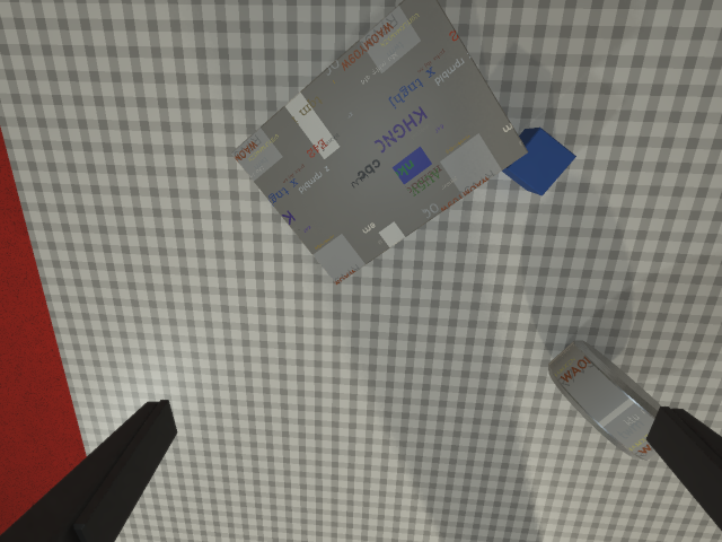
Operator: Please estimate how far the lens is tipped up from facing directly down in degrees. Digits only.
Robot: 19
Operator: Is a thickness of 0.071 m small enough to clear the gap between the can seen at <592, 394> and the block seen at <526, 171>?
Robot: Yes
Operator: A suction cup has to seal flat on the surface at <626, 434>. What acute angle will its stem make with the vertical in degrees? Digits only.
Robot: 13
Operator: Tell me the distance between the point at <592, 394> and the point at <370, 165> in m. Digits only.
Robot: 0.210
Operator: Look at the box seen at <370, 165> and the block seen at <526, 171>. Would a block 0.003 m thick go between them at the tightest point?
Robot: Yes
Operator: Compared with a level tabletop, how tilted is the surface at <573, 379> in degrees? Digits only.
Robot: 73
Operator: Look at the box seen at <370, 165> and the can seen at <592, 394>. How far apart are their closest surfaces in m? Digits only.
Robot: 0.147
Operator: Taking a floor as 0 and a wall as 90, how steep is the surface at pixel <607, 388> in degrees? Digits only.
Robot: 49
